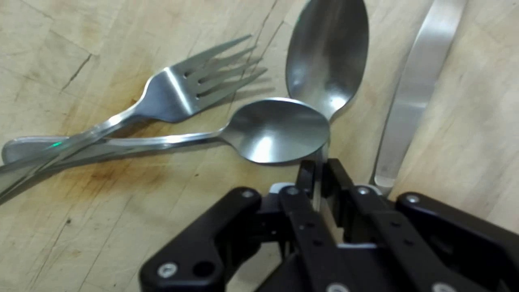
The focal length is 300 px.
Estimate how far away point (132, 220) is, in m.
0.172
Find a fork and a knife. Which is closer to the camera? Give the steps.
Fork: at (174, 97), depth ≈ 15.0 cm
Knife: at (417, 89), depth ≈ 17.6 cm
Depths: 15.0 < 17.6
Answer: fork
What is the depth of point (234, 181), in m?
0.175
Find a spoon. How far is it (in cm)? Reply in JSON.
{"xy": [327, 52], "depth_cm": 16.0}
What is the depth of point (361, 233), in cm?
11.2
